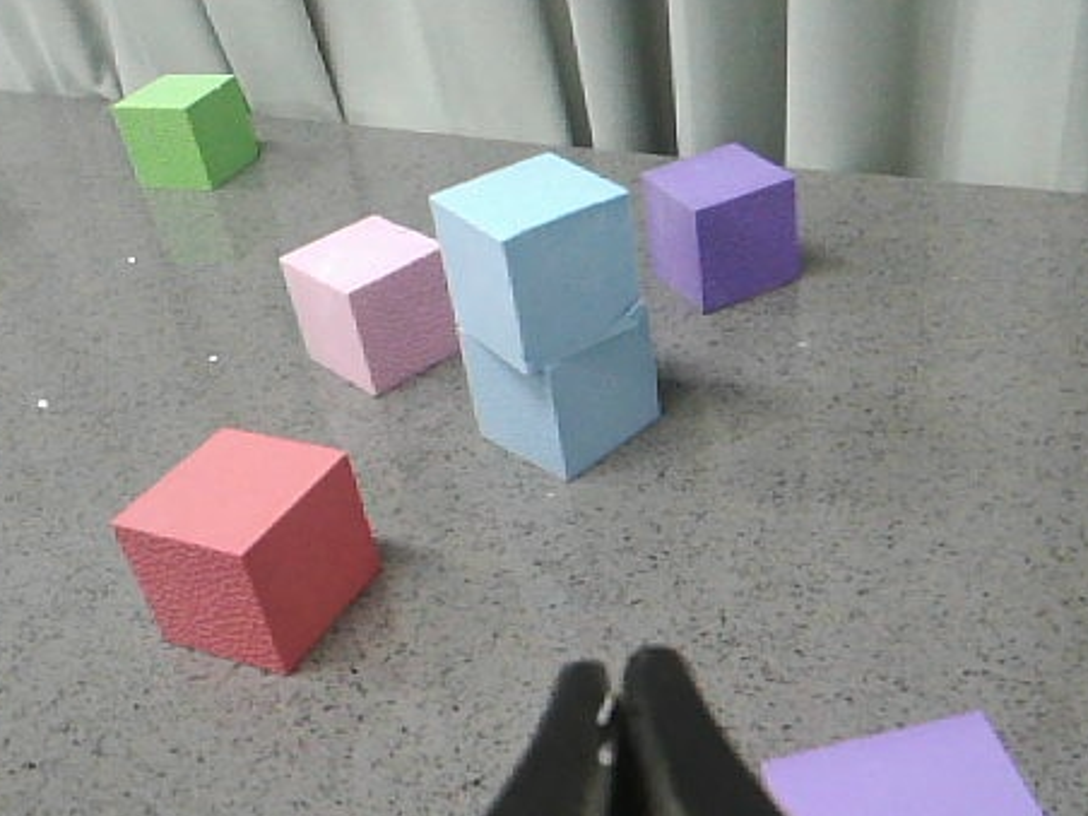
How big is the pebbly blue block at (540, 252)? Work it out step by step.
Actual size ≈ 8.5 cm
Edges: (520, 162), (564, 357)
Apparent size = √((564 − 520)² + (357 − 162)²) = 200 px
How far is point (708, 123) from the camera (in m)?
0.79
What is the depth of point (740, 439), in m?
0.53
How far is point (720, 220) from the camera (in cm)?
59.3
